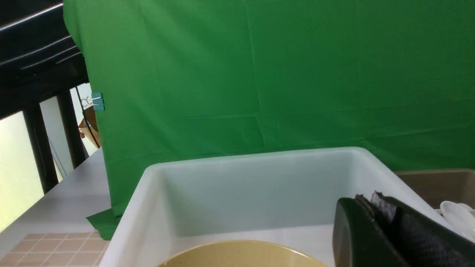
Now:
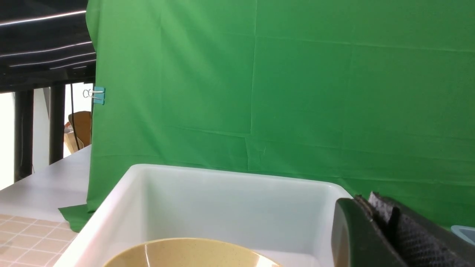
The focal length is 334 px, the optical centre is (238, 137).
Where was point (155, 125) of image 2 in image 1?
[161, 120]
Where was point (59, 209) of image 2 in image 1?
[87, 218]
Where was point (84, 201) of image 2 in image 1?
[110, 206]
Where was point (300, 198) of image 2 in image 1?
[324, 169]
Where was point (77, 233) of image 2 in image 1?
[108, 241]
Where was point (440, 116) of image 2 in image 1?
[466, 53]
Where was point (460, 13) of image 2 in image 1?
out of view
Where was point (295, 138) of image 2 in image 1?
[309, 107]
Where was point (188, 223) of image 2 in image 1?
[214, 213]
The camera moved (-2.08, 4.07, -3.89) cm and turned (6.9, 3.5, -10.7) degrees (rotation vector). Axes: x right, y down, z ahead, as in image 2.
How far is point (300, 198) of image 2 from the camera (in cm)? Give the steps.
Same point in image 1: (324, 169)
Lens distortion: small
Without the rotation = (324, 169) rotated by (-6.9, -3.5, 10.7) degrees = (293, 223)
Parallax in y = 223 - 198 = 25 px
Pixels from centre = 223 - 137 = 86 px
Depth = (focal length × move down - pixels from centre × move ahead) / parallax = (334 × 4.07 - 86 × (-3.89)) / 25 = (1359.38 - (-334.54)) / 25 = 1693.92 / 25 = 67.8 cm
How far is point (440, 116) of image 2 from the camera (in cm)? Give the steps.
Same point in image 1: (466, 53)
Lens distortion: small
Without the rotation = (466, 53) rotated by (-6.9, -3.5, 10.7) degrees = (441, 136)
Parallax in y = 136 - 116 = 20 px
Pixels from centre = 136 - 137 = -1 px
Depth = (focal length × move down - pixels from centre × move ahead) / parallax = (334 × 4.07 - (-1) × (-3.89)) / 20 = (1359.38 - 3.89) / 20 = 1355.49 / 20 = 67.8 cm
